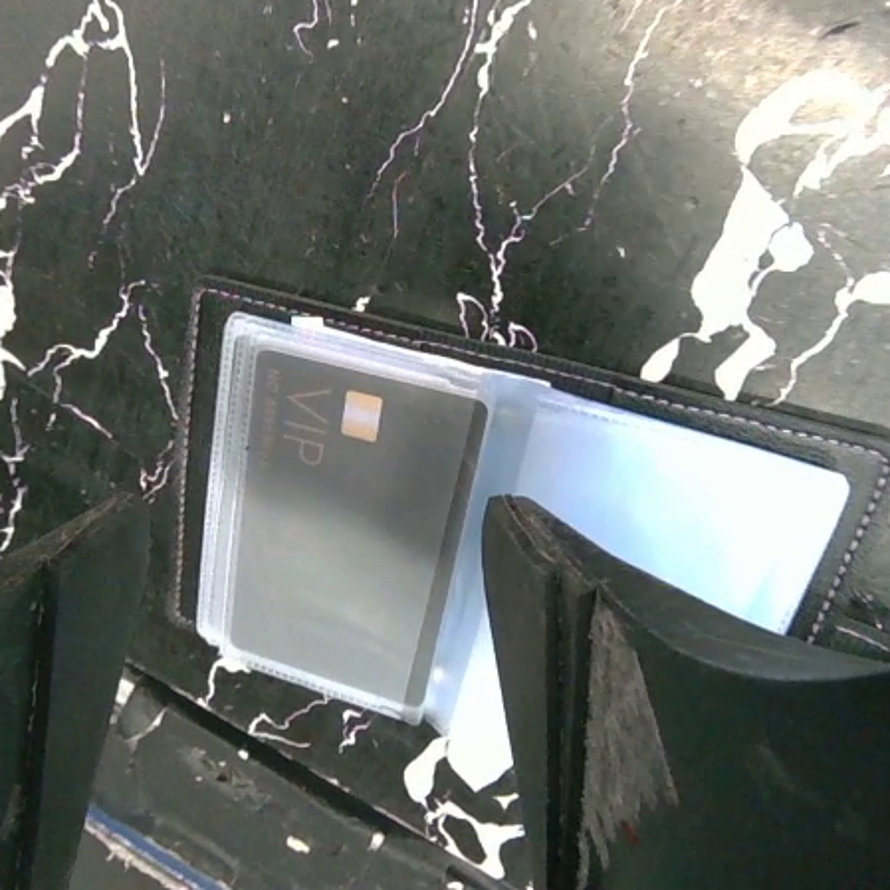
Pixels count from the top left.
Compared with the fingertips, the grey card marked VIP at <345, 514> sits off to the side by 0.2 in to the right.
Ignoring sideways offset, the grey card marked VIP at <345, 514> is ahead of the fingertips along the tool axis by 0.9 in.
